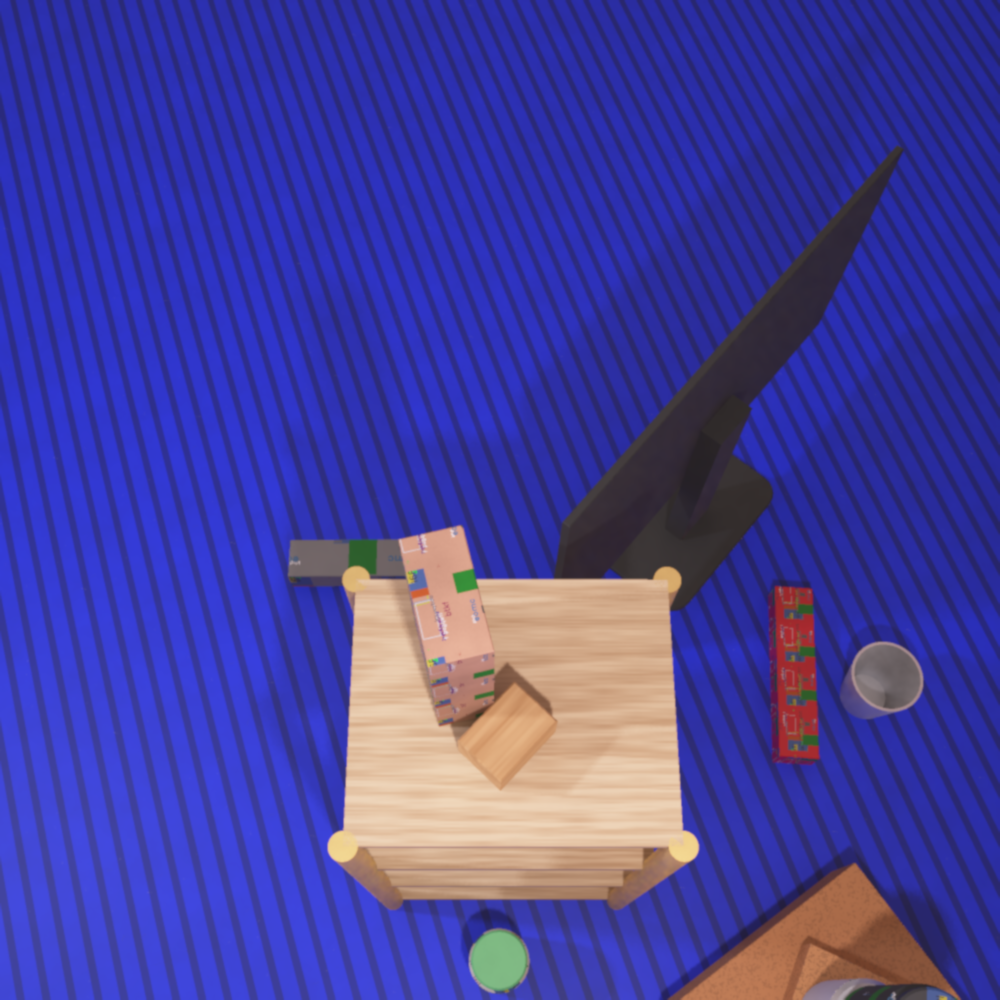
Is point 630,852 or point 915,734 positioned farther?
point 915,734

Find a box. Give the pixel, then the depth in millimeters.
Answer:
(450,623), 728 millimeters

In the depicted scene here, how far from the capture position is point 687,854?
84.0 centimetres

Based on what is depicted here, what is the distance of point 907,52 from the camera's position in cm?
176.3

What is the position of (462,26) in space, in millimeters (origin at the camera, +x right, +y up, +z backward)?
(-57, 715, -1776)

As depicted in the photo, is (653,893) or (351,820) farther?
(653,893)

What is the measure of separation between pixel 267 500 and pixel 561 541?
1.874 ft

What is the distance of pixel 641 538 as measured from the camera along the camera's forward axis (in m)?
1.442

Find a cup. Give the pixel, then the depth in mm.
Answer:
(881, 681), 1375 mm

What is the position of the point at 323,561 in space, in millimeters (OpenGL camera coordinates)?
(-210, -73, -1397)

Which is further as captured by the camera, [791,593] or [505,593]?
[791,593]

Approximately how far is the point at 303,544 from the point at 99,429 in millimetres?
328

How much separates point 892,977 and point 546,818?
0.540 metres

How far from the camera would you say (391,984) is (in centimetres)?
125.1

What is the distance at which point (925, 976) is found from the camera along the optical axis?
3.845ft

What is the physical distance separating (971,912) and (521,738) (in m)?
0.730

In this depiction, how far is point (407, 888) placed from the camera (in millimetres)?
1279

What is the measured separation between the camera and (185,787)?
1330 millimetres

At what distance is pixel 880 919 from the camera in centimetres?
119.3
